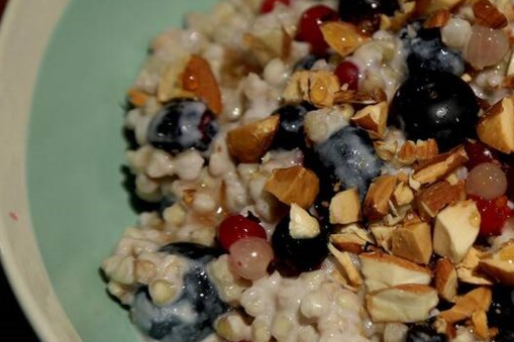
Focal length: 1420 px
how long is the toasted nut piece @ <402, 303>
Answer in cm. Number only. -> 1.3
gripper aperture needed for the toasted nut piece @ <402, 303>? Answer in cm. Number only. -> 0.6
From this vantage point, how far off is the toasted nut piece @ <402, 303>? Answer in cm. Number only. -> 24.5
